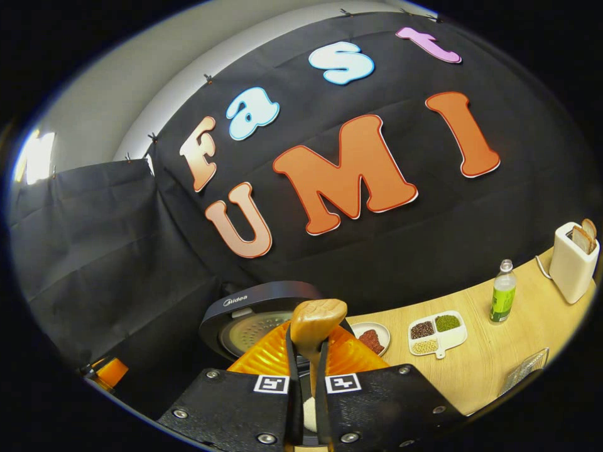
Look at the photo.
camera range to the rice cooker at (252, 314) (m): 0.20
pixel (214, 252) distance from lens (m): 0.98
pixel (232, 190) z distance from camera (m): 0.77
